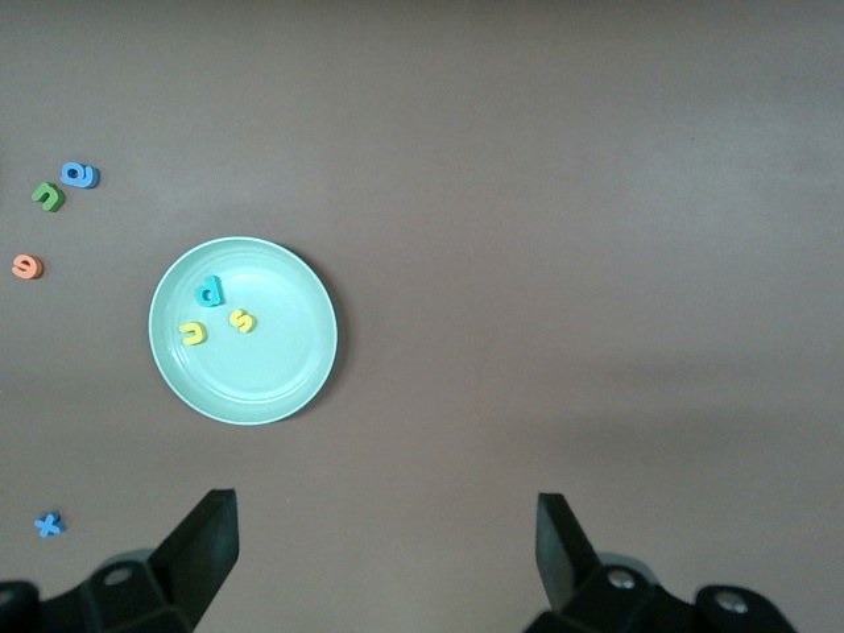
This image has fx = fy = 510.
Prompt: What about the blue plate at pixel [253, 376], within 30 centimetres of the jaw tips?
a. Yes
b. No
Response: b. No

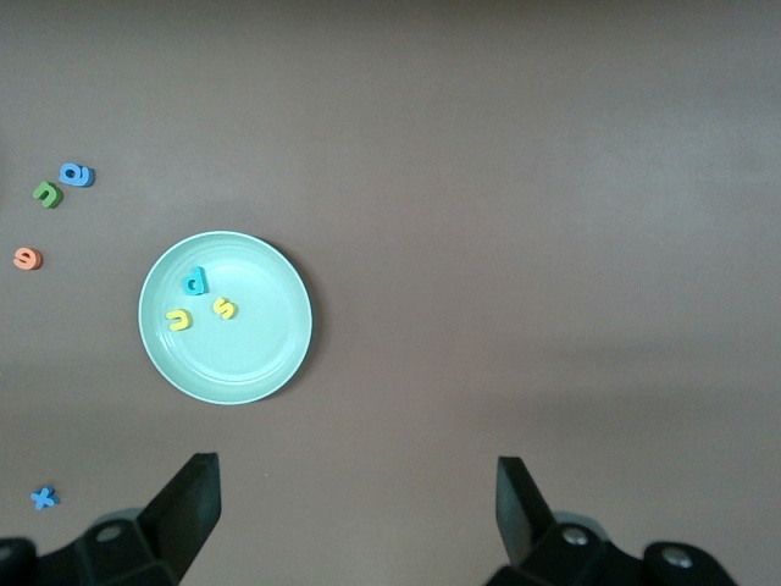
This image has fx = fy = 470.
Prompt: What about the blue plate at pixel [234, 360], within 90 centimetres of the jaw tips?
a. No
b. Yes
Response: b. Yes

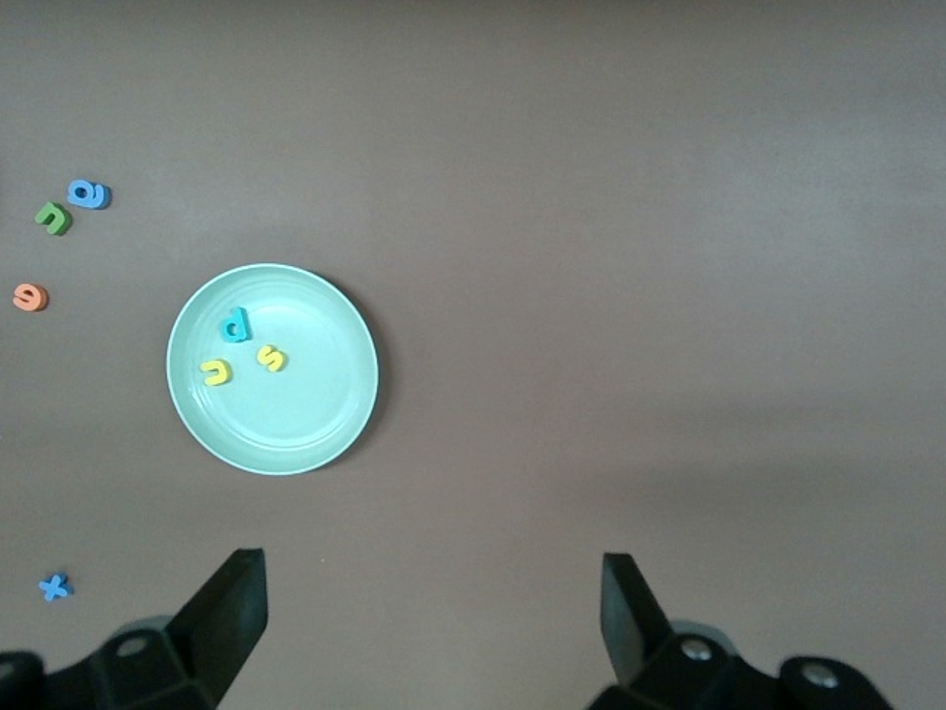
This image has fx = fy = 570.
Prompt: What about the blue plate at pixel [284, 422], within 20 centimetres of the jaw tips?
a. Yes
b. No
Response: b. No

